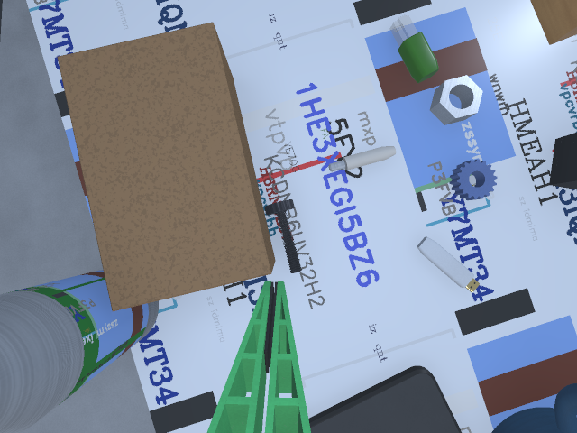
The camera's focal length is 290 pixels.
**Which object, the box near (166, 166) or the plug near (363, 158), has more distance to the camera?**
plug

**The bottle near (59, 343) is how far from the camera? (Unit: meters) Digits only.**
0.114

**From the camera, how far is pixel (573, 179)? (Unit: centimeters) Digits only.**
18.6

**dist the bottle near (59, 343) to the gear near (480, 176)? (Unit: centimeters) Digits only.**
24.6

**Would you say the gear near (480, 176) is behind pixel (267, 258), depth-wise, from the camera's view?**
Yep.

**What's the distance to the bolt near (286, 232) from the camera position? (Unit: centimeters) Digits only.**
18.9

